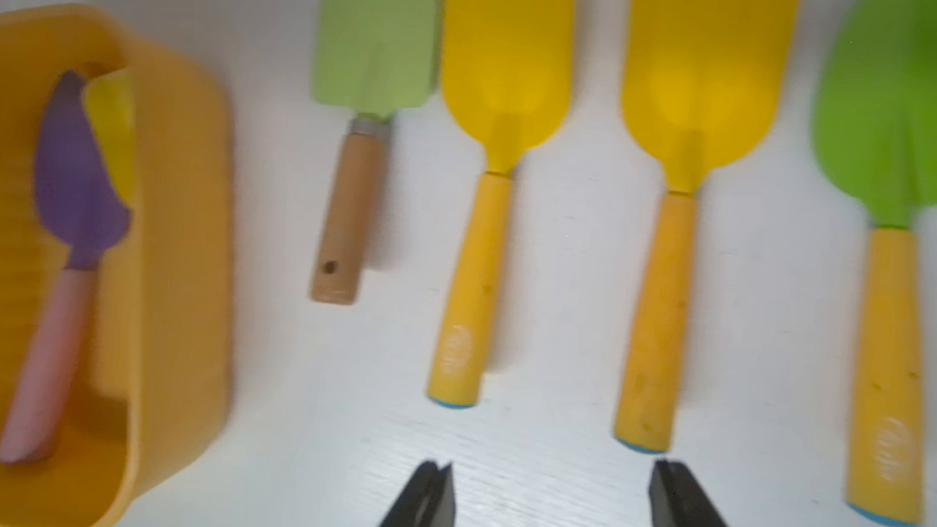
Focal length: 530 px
Leave the rightmost of the two items and take the other. Which one gets taken, the yellow shovel at (503,44) or the bright green shovel at (912,86)? Answer in JSON.
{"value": "the yellow shovel"}
If you nudge a selection box from the purple shovel at (79,177) to the yellow shovel at (503,44) on this image using arrow keys, do you press left or right? Answer in JSON.
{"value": "right"}
If the pale green shovel at (375,20) tows the bright green shovel at (912,86) behind it, which way is the pair heading in the image, left or right? Answer in JSON.
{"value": "left"}
